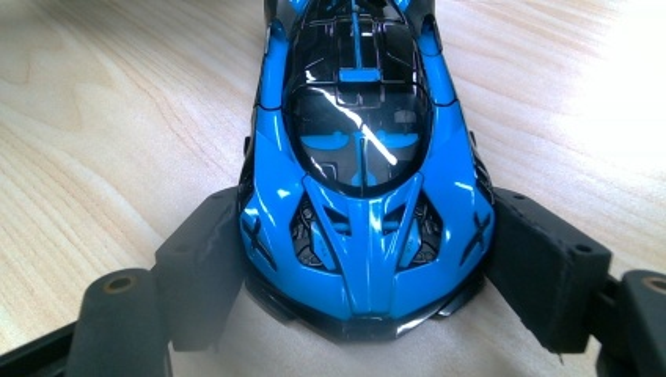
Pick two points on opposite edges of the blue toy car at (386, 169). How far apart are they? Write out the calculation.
Real size: about 5.9 cm
Edges: (242, 169), (484, 169)
Apparent size = 484 - 242 = 242 px
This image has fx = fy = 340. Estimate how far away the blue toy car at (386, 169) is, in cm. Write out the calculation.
Depth = focal length * real size / apparent size = 340 * 5.9 / 242 = 8.3 cm
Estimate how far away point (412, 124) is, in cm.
8.4
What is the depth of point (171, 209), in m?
0.112
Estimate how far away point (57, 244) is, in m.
0.106
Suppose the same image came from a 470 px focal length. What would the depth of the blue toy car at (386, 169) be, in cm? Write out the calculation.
Depth = focal length * real size / apparent size = 470 * 5.9 / 242 = 11.5 cm
